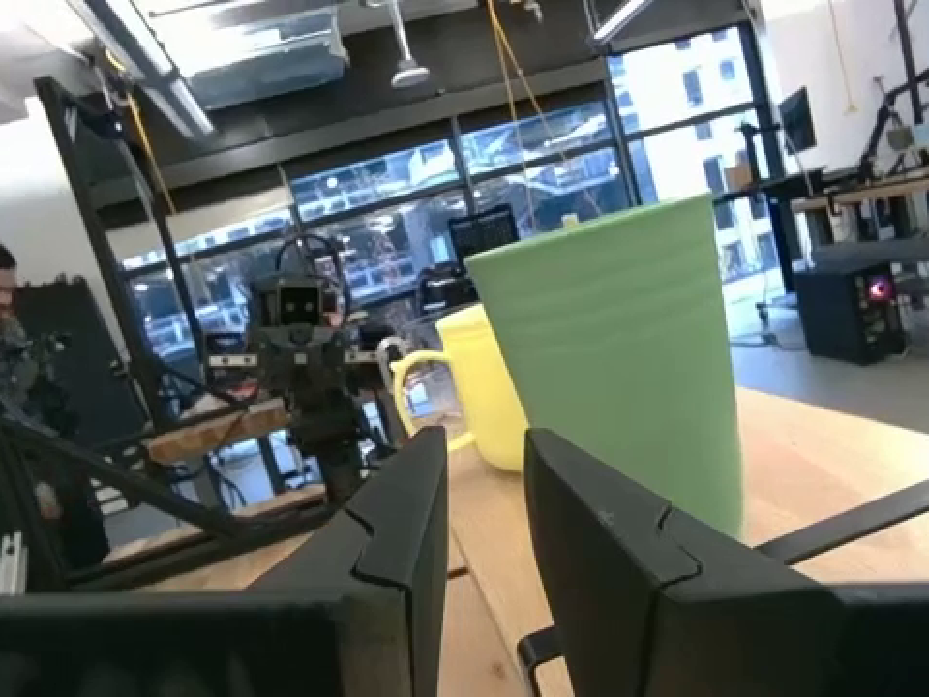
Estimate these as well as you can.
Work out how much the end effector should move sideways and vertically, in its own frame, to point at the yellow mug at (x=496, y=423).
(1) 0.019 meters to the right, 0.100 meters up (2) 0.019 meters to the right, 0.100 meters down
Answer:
2
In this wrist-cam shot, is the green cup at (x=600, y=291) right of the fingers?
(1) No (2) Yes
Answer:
2
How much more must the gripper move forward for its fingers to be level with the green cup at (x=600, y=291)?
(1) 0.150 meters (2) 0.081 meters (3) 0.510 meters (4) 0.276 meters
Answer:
2
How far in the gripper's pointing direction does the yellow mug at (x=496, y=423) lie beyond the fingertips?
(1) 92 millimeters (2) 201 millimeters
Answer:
2
